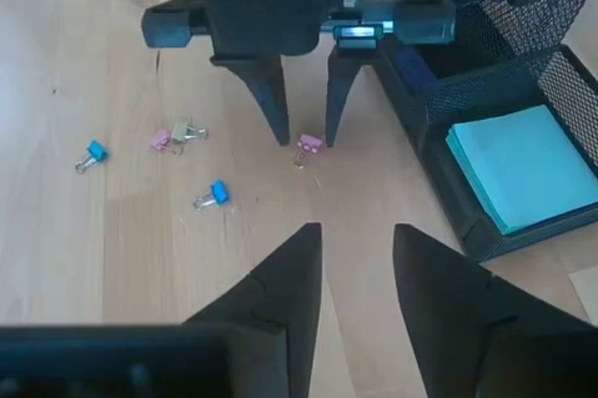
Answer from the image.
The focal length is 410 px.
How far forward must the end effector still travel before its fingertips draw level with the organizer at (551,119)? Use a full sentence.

The forward distance from the fingertips along the tool axis to the organizer at (551,119) is 17.7 cm.

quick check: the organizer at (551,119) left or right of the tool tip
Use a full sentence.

For alignment with the organizer at (551,119), the direction of travel is right.

